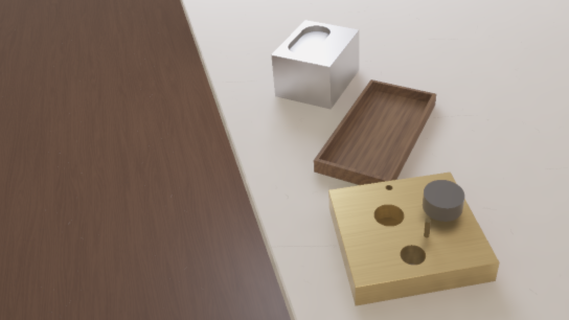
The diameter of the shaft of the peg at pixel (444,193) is 4 cm.
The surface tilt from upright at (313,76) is 0°.
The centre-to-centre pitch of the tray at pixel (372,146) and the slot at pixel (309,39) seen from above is 17 cm.
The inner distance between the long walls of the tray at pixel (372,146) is 9 cm.
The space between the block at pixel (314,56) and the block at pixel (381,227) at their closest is 19 cm.
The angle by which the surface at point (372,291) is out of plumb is 0°.
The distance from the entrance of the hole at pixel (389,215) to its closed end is 2 cm.
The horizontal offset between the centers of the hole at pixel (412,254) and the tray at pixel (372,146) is 23 cm.
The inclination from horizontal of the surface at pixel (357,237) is 0°.
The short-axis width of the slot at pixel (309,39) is 5 cm.
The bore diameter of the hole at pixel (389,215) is 3 cm.
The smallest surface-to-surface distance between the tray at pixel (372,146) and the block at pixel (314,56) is 3 cm.
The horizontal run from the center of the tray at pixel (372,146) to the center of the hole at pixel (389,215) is 17 cm.
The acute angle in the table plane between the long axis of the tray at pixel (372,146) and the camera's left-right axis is 62°.
